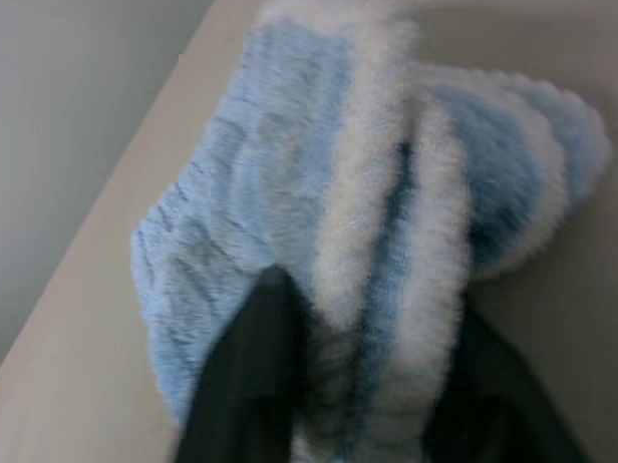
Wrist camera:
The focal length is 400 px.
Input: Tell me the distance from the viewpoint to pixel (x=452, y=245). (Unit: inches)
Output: 2.5 inches.
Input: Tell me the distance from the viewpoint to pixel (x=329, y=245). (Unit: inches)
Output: 2.8 inches.
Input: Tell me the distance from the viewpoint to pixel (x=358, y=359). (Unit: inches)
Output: 2.7 inches.
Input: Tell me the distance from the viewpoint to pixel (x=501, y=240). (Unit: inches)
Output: 3.2 inches.
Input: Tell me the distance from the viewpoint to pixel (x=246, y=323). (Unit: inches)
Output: 2.6 inches.
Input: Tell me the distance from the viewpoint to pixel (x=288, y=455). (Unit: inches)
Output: 2.4 inches.
